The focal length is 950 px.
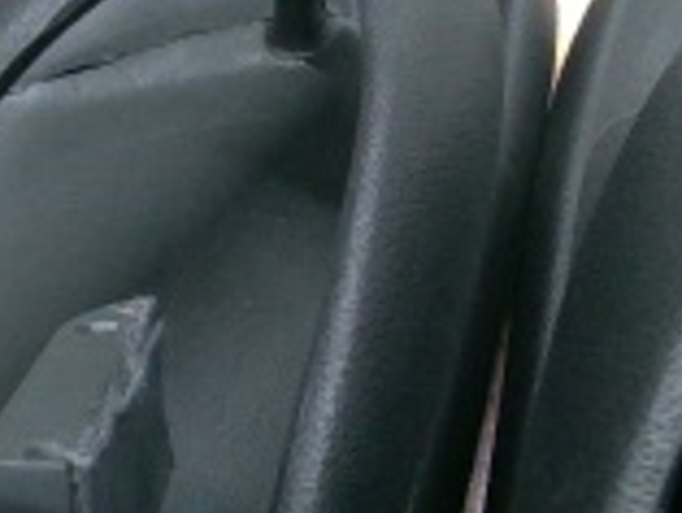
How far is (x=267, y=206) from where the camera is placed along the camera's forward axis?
15.6cm

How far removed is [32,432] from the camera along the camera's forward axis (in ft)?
0.238

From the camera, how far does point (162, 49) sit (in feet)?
0.577

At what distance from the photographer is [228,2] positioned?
0.177 meters

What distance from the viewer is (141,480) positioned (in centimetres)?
8.4

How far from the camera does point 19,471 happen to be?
0.068 m

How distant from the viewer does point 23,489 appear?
6.8 centimetres

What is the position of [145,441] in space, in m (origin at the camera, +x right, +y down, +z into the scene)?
(-0.018, 0.017, 0.085)

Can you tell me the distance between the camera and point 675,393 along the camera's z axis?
7.6 cm

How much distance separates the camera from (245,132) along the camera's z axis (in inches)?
6.49
